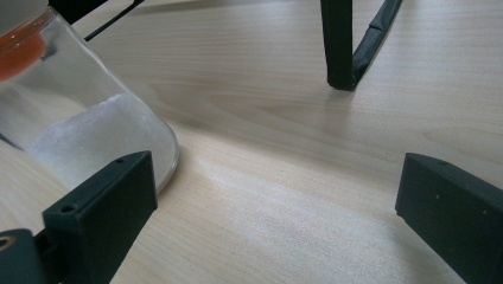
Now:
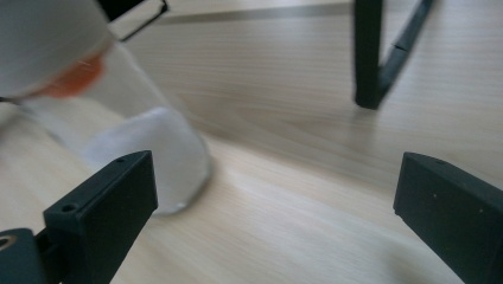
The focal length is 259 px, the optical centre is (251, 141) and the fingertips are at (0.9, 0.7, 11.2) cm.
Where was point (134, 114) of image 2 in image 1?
[92, 102]
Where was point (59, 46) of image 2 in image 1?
out of view
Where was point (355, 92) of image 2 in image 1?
[327, 74]
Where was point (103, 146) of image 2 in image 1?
[56, 138]
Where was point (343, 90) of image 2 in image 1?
[319, 73]
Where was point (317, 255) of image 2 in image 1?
[288, 244]
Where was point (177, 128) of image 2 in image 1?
[138, 115]
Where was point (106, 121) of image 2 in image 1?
[62, 111]
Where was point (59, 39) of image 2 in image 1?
out of view
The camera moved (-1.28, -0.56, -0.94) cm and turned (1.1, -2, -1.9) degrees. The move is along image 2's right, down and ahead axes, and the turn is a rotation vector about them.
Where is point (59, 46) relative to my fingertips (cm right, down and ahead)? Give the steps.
Same point in image 1: out of view, so can't triangulate
Depth ~ 9.5 cm
Right of the camera = (x - centre x) * depth / focal length = (59 - 251) * 9.5 / 259 = -7.0 cm
Down from the camera = (y - centre y) * depth / focal length = (46 - 141) * 9.5 / 259 = -3.5 cm
Offset = (right, down, depth) - fingertips = (-7.0, -3.5, 9.5) - (0.9, 0.7, 11.2) = (-7.9, -4.2, -1.7) cm
Would closing now pinch that exact spot? no
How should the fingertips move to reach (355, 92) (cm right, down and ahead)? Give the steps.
Same point in image 1: (327, 74)
Lens distortion: small
Corrected for the turn = (327, 74) rotated by (-1.1, 2, 1.9) degrees = (339, 81)
Shift in x = 339 - 355 = -16 px
Pixels from centre = 339 - 251 = 88 px
Depth = (focal length * move right - pixels from centre * move ahead) / shift = (259 * (-1.28) - 88 * (-0.94)) / (-16) = (-331.52 - (-82.72)) / (-16) = -248.8 / (-16) = 15.6 cm
Right of the camera = (x - centre x) * depth / focal length = (355 - 251) * 15.6 / 259 = 6.3 cm
Down from the camera = (y - centre y) * depth / focal length = (92 - 141) * 15.6 / 259 = -3.0 cm
Offset = (right, down, depth) - fingertips = (6.3, -3.0, 15.6) - (0.9, 0.7, 11.2) = (5.4, -3.7, 4.4) cm
Would closing now pinch that exact spot? no
